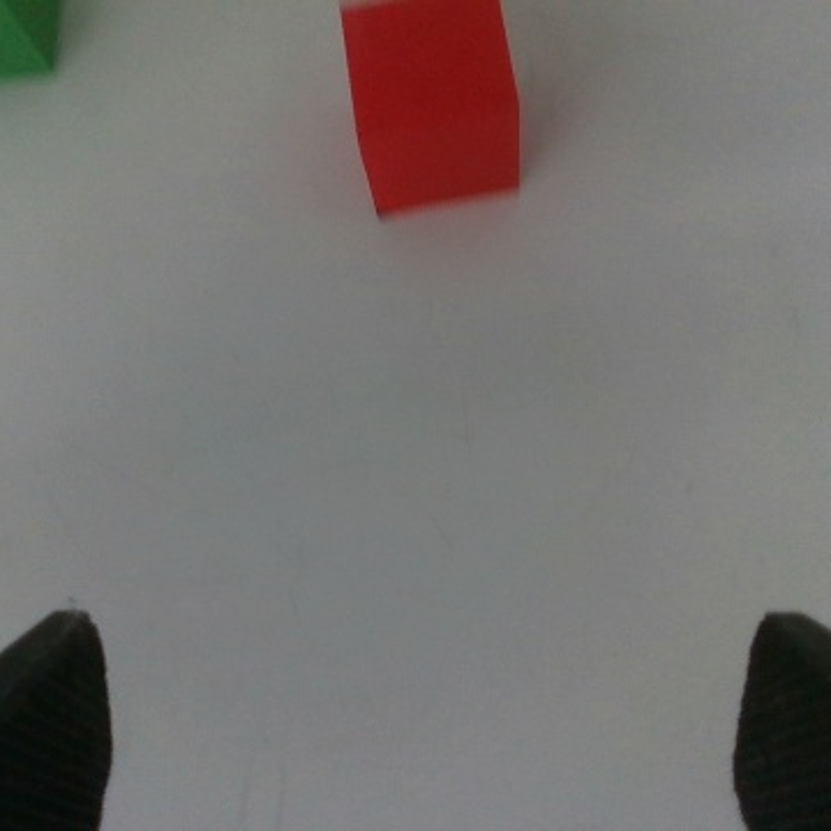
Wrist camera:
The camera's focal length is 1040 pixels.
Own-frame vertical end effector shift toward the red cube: up
